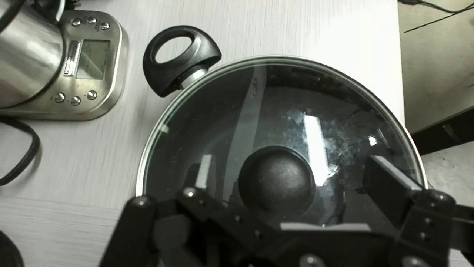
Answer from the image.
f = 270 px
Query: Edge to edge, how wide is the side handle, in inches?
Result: 3.1 inches
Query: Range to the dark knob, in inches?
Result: 8.3 inches
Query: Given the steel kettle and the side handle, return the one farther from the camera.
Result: The steel kettle
